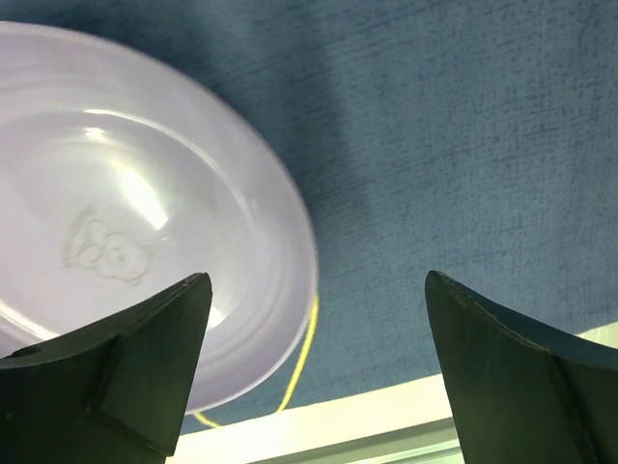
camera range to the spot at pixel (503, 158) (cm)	17.5
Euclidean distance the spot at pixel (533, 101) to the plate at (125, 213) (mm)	190
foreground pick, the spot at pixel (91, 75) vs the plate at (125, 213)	spot at pixel (91, 75)
